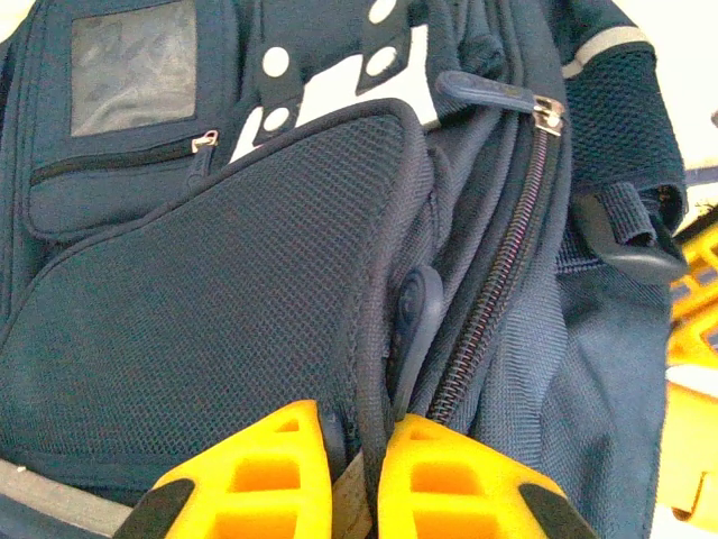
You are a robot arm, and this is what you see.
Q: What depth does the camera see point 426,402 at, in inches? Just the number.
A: 3.8
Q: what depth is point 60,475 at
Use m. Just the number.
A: 0.146
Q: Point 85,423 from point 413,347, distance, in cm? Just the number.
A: 12.3
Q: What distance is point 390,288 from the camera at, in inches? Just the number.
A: 3.8
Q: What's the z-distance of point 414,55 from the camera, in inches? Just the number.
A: 5.5
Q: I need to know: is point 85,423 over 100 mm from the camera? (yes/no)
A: yes
